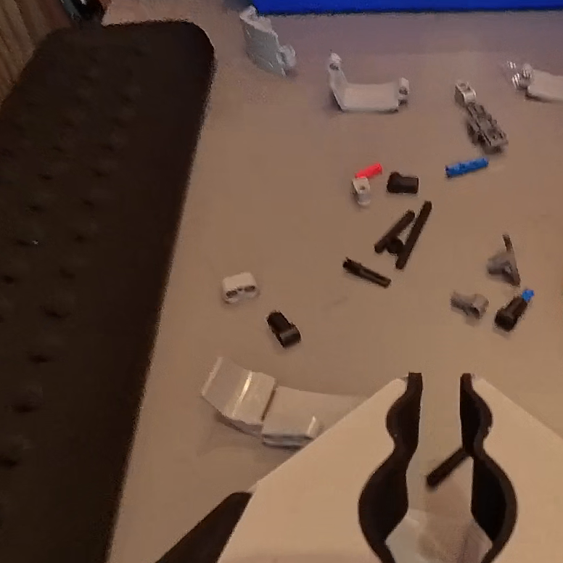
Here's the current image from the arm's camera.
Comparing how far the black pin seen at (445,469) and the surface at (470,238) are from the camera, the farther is the surface at (470,238).
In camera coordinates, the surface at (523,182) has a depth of 30.7 centimetres.
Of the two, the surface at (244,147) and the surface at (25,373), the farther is the surface at (244,147).
